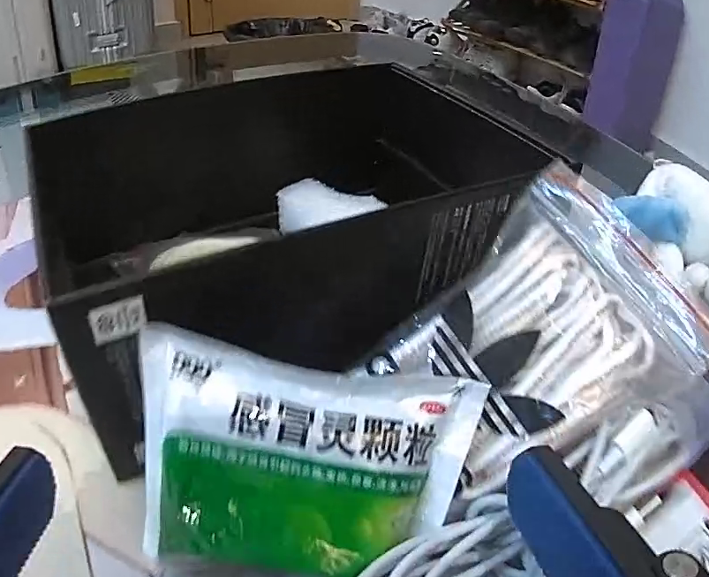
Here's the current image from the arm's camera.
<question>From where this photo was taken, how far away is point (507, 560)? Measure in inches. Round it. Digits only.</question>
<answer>4</answer>
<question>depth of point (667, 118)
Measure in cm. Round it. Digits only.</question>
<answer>143</answer>
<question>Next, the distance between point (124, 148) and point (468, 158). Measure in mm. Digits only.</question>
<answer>146</answer>
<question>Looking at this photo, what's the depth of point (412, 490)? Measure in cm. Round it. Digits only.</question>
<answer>12</answer>
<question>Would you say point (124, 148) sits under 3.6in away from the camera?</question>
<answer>No</answer>
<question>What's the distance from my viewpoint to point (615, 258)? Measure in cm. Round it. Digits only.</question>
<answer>14</answer>
